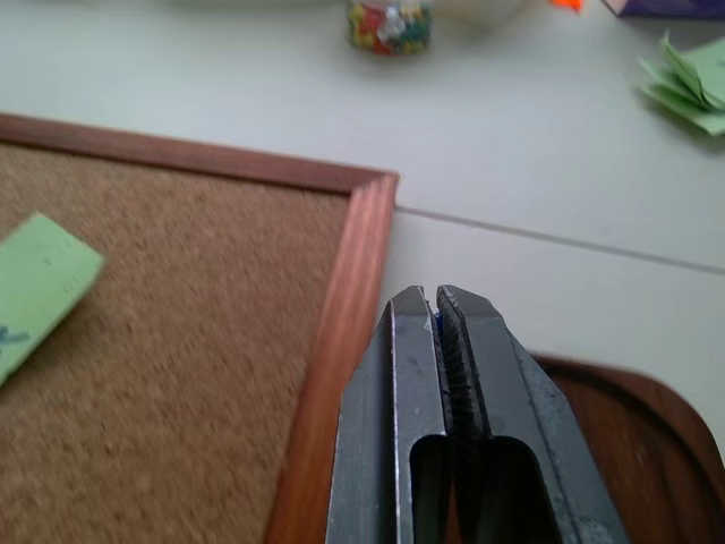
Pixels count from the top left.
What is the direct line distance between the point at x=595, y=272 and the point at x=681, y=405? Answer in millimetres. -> 66 mm
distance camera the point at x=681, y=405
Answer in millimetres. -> 150 mm
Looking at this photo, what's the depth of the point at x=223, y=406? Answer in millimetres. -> 134 mm
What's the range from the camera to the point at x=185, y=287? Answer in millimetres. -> 158 mm
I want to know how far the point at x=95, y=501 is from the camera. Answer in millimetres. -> 115 mm
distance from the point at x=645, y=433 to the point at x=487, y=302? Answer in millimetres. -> 104 mm
